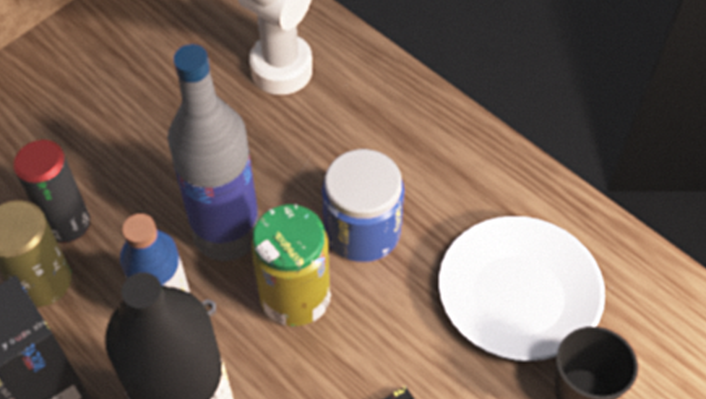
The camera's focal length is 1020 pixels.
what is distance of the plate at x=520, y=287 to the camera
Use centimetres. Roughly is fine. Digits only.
109
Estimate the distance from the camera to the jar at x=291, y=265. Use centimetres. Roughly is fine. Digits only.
96
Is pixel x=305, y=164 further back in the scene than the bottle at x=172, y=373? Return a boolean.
True
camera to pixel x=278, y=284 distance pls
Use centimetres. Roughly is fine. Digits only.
99
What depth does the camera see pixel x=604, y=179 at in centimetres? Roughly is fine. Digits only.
206
